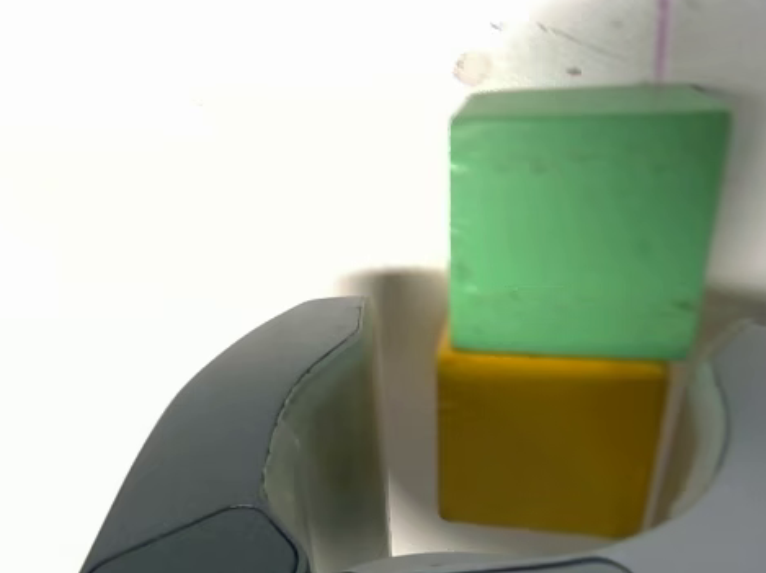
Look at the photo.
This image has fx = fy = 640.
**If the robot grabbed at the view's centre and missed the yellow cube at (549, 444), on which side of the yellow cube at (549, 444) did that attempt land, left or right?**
left

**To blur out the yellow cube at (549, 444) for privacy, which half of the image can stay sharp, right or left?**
left

